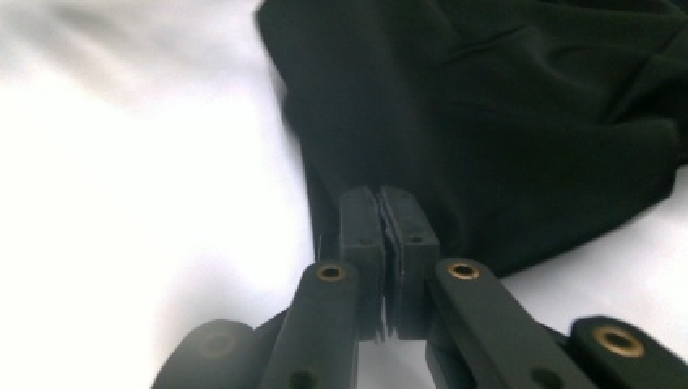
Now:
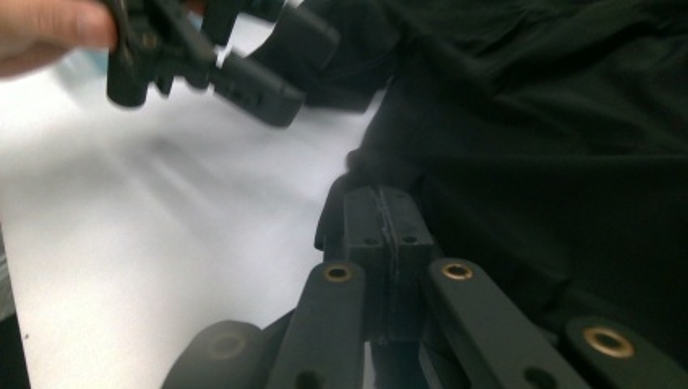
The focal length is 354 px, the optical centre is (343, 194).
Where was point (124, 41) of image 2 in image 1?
moved
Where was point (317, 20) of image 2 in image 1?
out of view
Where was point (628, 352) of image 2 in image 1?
on the gripper
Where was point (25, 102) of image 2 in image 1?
out of view
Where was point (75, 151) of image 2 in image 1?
out of view
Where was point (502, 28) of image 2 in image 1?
out of view
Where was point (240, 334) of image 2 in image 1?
on the gripper
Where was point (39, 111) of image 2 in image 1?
out of view
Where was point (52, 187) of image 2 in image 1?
out of view
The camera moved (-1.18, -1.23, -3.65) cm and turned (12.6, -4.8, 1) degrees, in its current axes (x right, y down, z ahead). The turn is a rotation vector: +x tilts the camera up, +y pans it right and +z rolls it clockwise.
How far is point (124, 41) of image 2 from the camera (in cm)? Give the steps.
In image 1: it moved, so can't triangulate
Estimated depth ≈ 15.6 cm
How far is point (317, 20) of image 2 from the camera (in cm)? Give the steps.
In image 1: out of view, so can't triangulate
Estimated depth ≈ 21.4 cm
